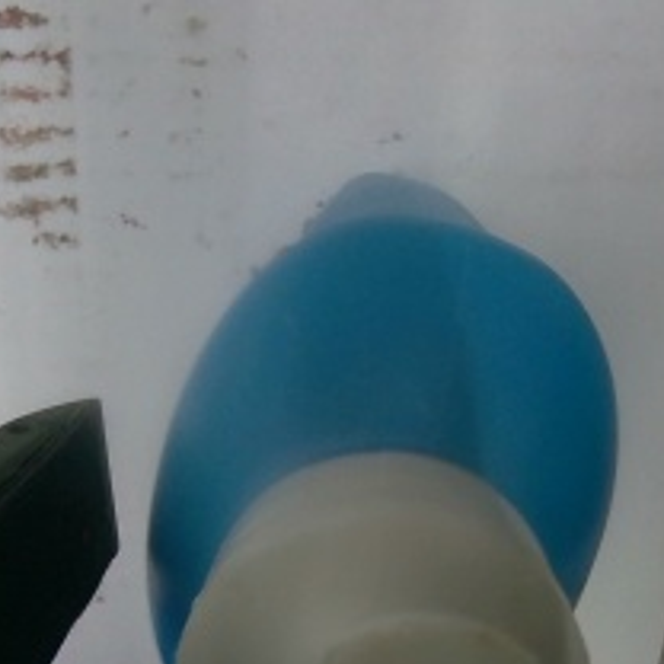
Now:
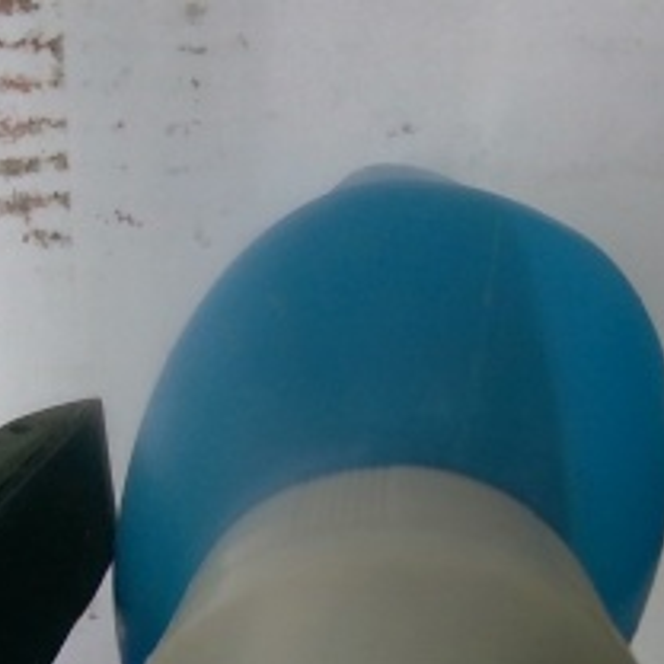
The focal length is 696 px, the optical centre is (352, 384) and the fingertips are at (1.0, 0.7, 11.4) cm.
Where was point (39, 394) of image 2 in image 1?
[49, 390]
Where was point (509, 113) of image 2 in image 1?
[492, 121]
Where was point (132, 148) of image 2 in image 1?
[137, 155]
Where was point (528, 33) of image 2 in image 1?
[510, 45]
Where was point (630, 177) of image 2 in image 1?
[607, 181]
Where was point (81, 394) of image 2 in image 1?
[83, 393]
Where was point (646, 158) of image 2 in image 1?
[622, 163]
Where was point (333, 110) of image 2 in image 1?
[327, 119]
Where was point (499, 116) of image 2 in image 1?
[483, 124]
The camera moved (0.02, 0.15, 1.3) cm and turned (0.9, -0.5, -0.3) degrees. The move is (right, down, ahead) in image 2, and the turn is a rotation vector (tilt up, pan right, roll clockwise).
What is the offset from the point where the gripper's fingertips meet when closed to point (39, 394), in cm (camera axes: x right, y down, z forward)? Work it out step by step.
In image 1: (49, 390)
Lens distortion: small
Corrected for the turn = (49, 390) rotated by (-0.9, 0.5, 0.3) degrees = (56, 399)
Disparity in x = 56 - 39 = 17 px
Pixels from centre = 56 - 352 = -296 px
Depth = (focal length * move right - pixels from centre * move ahead) / disparity = (696 * 0.02 - (-296) * 1.3) / 17 = (13.92 - (-384.8)) / 17 = 398.72 / 17 = 23.5 cm
Right of the camera = (x - centre x) * depth / focal length = (39 - 352) * 23.5 / 696 = -10.6 cm
Down from the camera = (y - centre y) * depth / focal length = (394 - 384) * 23.5 / 696 = 0.3 cm
Offset = (right, down, depth) - fingertips = (-10.6, 0.3, 23.5) - (1.0, 0.7, 11.4) = (-11.6, -0.4, 12.1) cm
Is that point where the fingertips would close? no
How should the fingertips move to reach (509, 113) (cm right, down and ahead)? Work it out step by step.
In image 1: (492, 121)
Lens distortion: small
Corrected for the turn = (492, 121) rotated by (-0.9, 0.5, 0.3) degrees = (499, 134)
Disparity in y = 134 - 113 = 21 px
Pixels from centre = 134 - 384 = -250 px
Depth = (focal length * move down - pixels from centre * move ahead) / disparity = (696 * 0.15 - (-250) * 1.3) / 21 = (104.4 - (-325)) / 21 = 429.4 / 21 = 20.4 cm
Right of the camera = (x - centre x) * depth / focal length = (509 - 352) * 20.4 / 696 = 4.6 cm
Down from the camera = (y - centre y) * depth / focal length = (113 - 384) * 20.4 / 696 = -7.9 cm
Offset = (right, down, depth) - fingertips = (4.6, -7.9, 20.4) - (1.0, 0.7, 11.4) = (3.6, -8.6, 9.0) cm
Is that point where the fingertips would close? no
